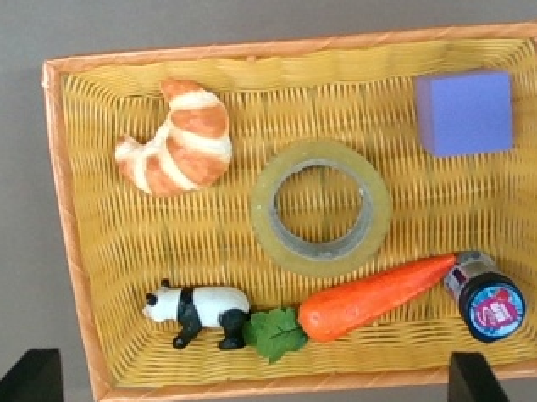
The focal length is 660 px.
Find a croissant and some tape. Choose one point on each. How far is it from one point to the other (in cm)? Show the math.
Croissant: pixel (187, 153), depth ≈ 51.9 cm
Tape: pixel (331, 258), depth ≈ 53.1 cm
Gap in the image plane ≈ 14.2 cm
Depth gap = 53.1 − 51.9 = 1.2 cm
Straight-line distance = √(gap in the image plane² + depth gap²) = √(14.2² + 1.2²) = 14.3 cm
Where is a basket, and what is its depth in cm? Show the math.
Position in the image: (343, 89)
Edge pixels: (300, 41), (325, 389)
Size in pixels = √((325 − 300)² + (389 − 41)²) = 349 px
Actual size ≈ 27.6 cm
Depth = focal length × actual size / size in pixels = 660 × 27.6 / 349 = 52.2 cm
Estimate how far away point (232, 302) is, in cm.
55.6
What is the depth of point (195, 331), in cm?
55.5
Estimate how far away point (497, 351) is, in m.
0.54
